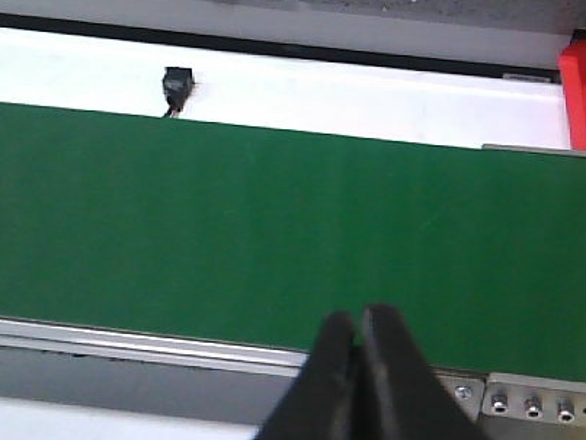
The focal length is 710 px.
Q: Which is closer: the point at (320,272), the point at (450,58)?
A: the point at (320,272)
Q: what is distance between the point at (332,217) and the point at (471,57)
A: 10 inches
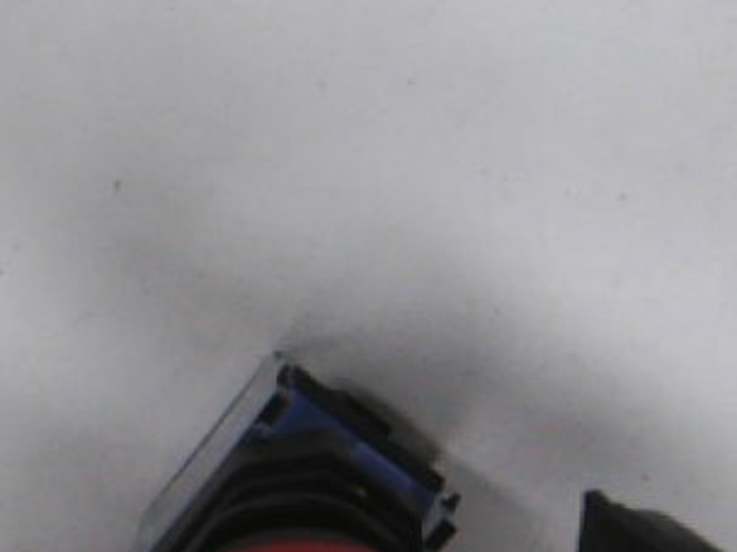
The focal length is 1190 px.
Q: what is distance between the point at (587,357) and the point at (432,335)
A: 1 inch
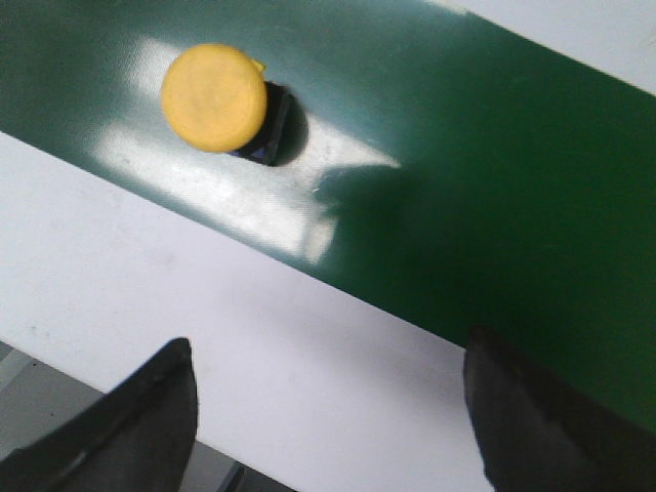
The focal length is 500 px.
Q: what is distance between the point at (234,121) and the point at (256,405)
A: 9 inches
